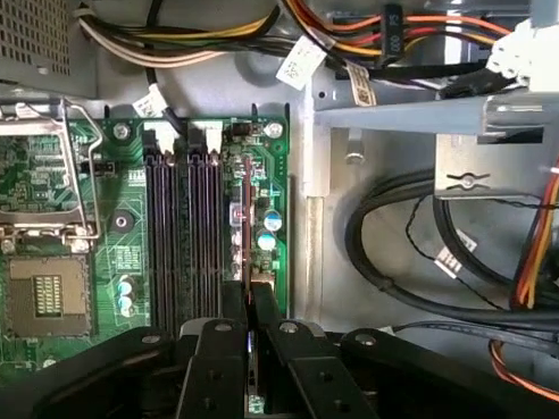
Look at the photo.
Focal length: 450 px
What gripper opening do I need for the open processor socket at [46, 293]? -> About 4.0cm across.
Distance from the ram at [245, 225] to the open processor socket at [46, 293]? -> Estimated: 10.5cm.
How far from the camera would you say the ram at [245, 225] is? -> I'd say 21.0cm.
